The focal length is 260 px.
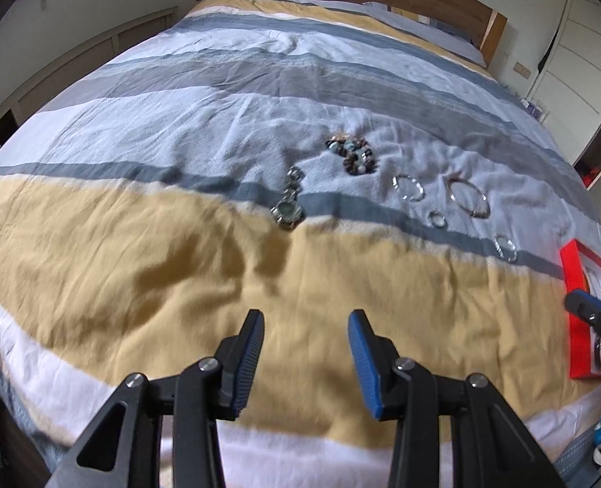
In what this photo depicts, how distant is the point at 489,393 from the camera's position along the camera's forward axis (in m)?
0.054

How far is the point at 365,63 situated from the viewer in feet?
1.559

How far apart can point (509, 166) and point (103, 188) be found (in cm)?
58.4

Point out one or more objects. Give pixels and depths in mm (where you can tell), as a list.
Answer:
- low wooden ledge (81, 65)
- beaded bracelet (354, 154)
- watch (287, 211): 216 mm

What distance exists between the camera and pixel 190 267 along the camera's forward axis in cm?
17.2

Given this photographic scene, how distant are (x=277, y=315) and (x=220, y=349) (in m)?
0.080

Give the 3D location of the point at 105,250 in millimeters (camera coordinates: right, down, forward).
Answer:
(-164, 4, 168)

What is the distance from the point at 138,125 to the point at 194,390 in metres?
0.337

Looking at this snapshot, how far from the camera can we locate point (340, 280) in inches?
7.13

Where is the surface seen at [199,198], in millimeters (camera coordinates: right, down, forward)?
(-83, -37, 197)

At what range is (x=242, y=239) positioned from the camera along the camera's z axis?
7.37 inches

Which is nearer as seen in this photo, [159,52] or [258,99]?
[258,99]

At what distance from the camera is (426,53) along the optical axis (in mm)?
755

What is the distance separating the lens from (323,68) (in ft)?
1.349

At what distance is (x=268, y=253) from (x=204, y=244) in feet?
0.158

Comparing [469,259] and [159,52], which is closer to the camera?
[469,259]

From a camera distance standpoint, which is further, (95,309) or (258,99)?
(258,99)

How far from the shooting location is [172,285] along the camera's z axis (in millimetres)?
164
